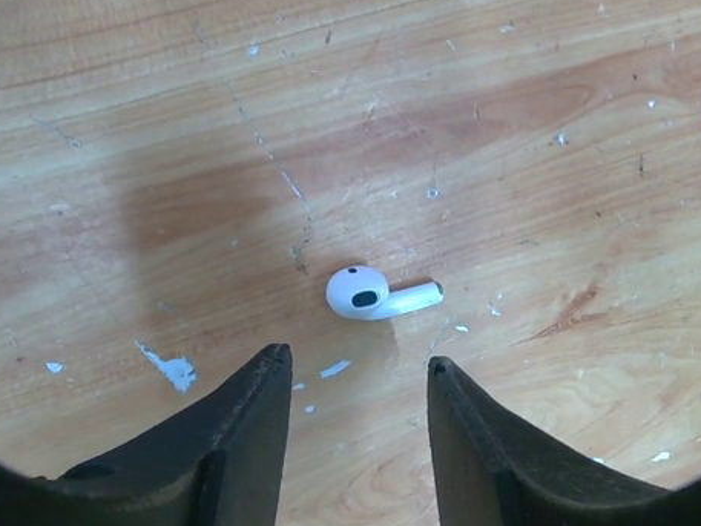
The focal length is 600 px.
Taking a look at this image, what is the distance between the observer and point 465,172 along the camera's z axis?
0.16m

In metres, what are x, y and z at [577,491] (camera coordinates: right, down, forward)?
(0.026, 0.026, 0.066)

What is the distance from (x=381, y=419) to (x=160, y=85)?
10.5 cm

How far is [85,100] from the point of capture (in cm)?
13.3

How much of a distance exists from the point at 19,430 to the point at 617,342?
17.1 centimetres

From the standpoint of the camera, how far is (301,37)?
142 mm

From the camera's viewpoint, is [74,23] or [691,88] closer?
[74,23]

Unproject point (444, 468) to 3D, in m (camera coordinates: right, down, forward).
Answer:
(0.017, 0.038, 0.110)

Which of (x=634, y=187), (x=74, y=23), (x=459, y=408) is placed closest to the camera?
(x=459, y=408)

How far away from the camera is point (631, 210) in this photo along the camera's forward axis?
6.92 inches

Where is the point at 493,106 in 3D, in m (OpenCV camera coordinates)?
(0.037, -0.041, 0.157)

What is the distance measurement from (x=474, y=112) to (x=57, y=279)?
11.1 cm

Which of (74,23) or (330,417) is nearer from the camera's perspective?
(74,23)

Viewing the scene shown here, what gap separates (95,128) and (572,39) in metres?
0.12

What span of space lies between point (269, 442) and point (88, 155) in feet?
0.25

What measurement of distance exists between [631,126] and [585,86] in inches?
0.76

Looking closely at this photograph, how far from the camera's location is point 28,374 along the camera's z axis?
14.4 centimetres

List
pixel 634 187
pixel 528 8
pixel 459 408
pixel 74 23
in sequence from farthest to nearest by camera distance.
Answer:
pixel 634 187, pixel 528 8, pixel 74 23, pixel 459 408

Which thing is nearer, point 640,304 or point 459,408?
point 459,408

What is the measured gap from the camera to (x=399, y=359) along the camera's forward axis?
0.552ft

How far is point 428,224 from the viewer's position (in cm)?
16.1

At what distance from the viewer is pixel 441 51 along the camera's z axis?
0.15 metres

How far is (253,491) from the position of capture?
0.324 ft
